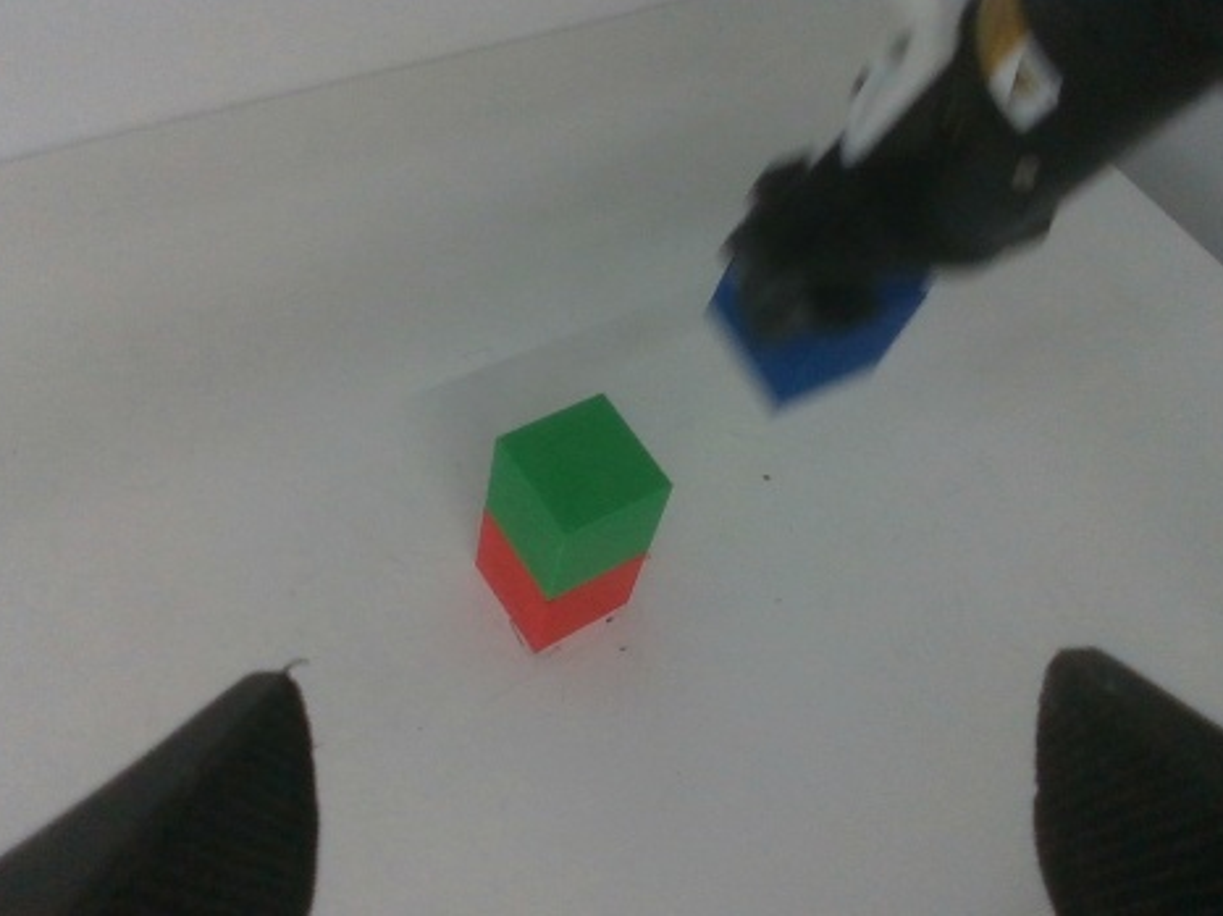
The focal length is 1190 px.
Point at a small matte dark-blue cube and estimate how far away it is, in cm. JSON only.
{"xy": [807, 360], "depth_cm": 38.3}
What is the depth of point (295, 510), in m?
0.536
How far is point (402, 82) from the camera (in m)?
0.734
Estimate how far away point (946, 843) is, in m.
0.502
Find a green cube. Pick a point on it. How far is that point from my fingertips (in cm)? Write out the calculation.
Where the fingertips would meet: pixel (673, 753), depth ~ 11.9 cm
Green cube: pixel (578, 484), depth ~ 44.3 cm
Forward = object depth - fingertip depth = 44.3 - 11.9 = 32.4 cm
Right of the fingertips ~ -2.5 cm
Down from the fingertips ~ -1.6 cm
Straight-line distance = sqrt(forward**2 + right**2 + down**2) = sqrt(32.4**2 + (-2.5)**2 + (-1.6)**2) = 32.5 cm
